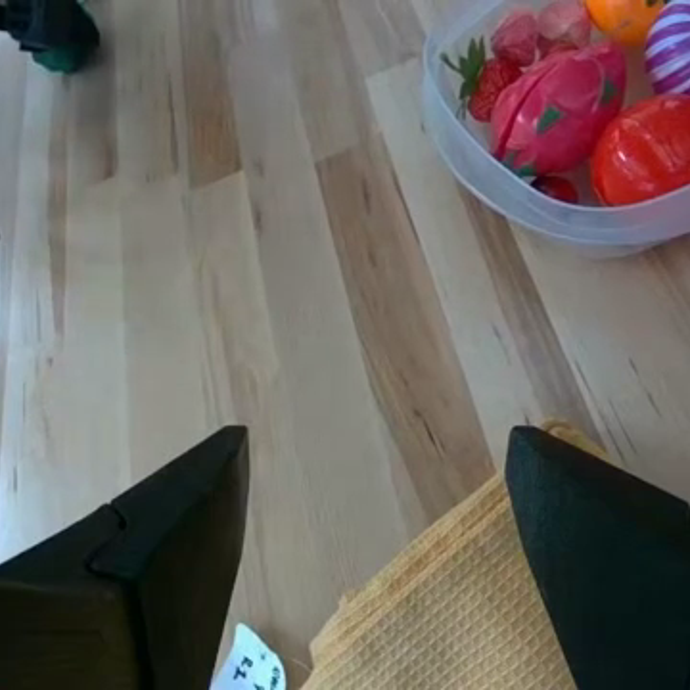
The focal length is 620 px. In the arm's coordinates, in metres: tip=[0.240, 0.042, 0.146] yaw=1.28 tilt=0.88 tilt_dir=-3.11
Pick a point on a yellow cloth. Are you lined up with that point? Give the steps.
Yellow cloth: at (441, 625)
Spot straight below the gripper: (492, 559)
Gap right in the picture ≈ -0.020 m
Gap up in the picture ≈ -0.020 m
Picture right, in the arm's axes = (cos(yaw), sin(yaw)) = (cos(1.28), sin(1.28)) = (0.287, 0.958)
Picture up, in the arm's axes = (-sin(yaw), cos(yaw)) = (-0.958, 0.287)
Move = gap right * picture right + gap up * picture up = -0.020 * (0.287, 0.958) + (-0.020) * (-0.958, 0.287) = (0.013, -0.025) m
New position = tip + move = (0.240, 0.042) + (0.013, -0.025) = (0.253, 0.017) m
Distance to move = sqrt(0.013^2 + (-0.025)^2) = 0.028 m
Lined up (within 0.02 m)? 0.028 >= 0.02, so no
